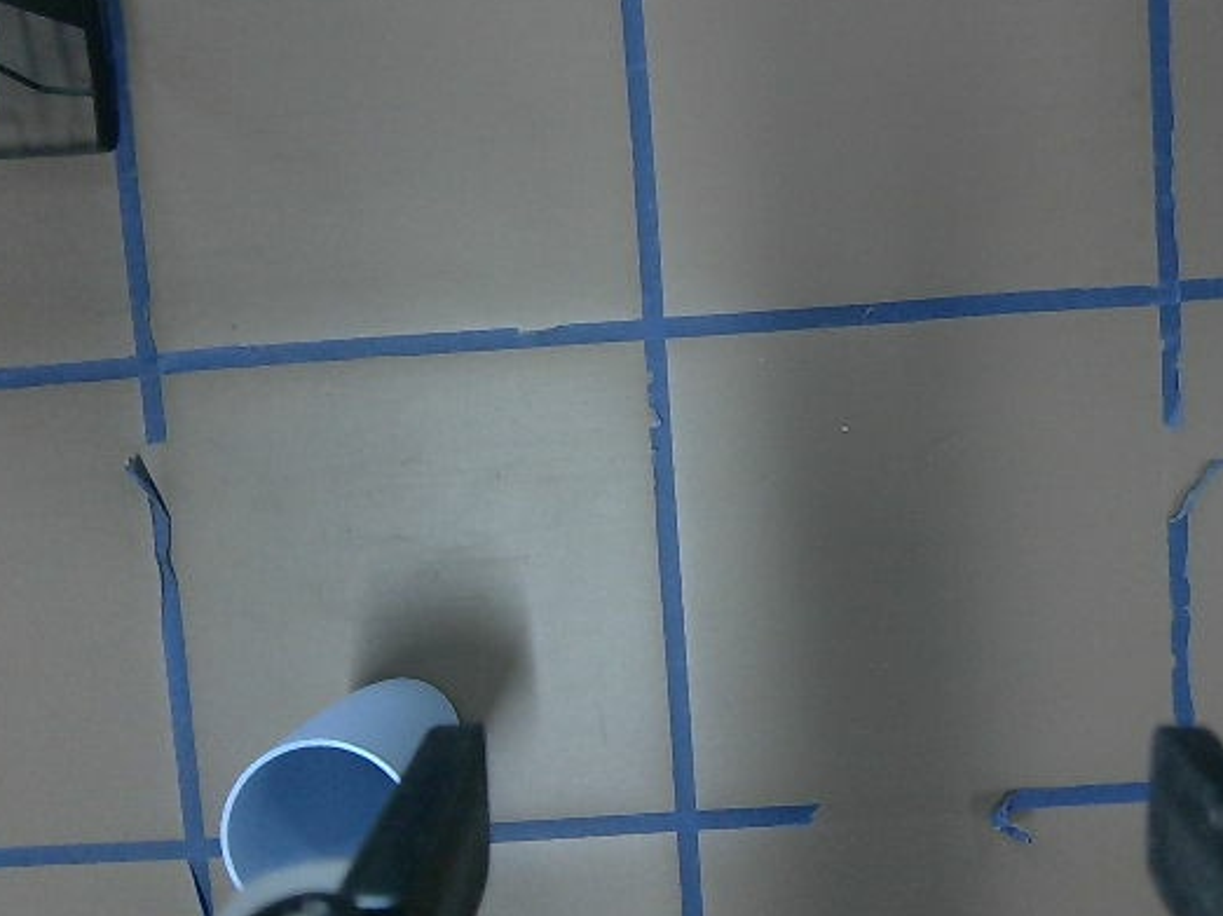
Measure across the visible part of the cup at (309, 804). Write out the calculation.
Real size ≈ 11.6 cm
Opposite edges: (227, 867), (447, 699)
Apparent size = √((447 − 227)² + (867 − 699)²) = 277 px
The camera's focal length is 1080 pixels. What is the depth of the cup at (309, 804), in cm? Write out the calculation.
Depth = focal length × real size ÷ apparent size = 1080 × 11.6 ÷ 277 = 45.2 cm
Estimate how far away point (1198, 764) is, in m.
0.132
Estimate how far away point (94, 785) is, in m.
0.530
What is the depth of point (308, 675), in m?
0.525
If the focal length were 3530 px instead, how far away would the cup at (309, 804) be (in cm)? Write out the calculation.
Depth = focal length × real size ÷ apparent size = 3530 × 11.6 ÷ 277 = 147.8 cm
